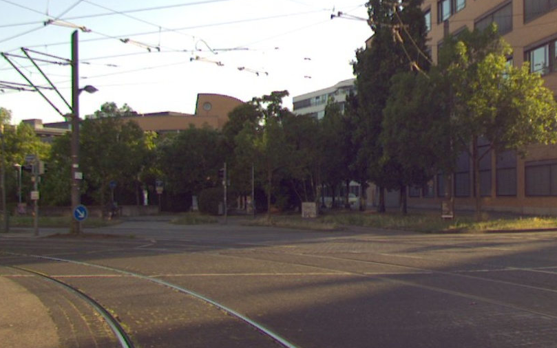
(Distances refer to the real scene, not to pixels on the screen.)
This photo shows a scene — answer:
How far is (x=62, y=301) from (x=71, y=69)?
842 inches

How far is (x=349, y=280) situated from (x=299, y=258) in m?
4.48

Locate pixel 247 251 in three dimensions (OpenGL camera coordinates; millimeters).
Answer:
(-746, -1959, -18129)

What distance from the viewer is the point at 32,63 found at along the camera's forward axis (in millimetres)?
28127

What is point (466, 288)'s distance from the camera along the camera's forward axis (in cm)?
1011

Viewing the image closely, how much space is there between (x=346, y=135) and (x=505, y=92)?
17.8 m

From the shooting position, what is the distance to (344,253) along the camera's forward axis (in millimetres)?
16591

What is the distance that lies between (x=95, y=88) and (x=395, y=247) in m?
17.2

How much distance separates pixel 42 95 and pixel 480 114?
18.3m

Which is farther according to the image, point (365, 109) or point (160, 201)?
point (160, 201)

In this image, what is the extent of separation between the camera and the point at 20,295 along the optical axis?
35.5 ft

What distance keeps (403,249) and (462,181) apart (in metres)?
35.7

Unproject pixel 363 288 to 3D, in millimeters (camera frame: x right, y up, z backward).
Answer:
(1275, -1660, -10128)

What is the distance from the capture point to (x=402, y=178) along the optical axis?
41.0 meters

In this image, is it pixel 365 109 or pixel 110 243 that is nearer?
pixel 110 243

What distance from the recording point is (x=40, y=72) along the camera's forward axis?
28.4m

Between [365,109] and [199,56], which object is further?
[365,109]

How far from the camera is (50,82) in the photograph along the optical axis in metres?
28.6

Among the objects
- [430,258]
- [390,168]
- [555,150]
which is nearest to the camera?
[430,258]

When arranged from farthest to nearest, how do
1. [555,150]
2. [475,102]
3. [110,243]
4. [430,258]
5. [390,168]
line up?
[390,168] > [555,150] > [475,102] > [110,243] > [430,258]

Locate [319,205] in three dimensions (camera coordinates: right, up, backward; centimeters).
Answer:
(303, -217, -4887)

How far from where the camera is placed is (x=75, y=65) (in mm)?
29851

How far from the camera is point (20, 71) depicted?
28752 millimetres
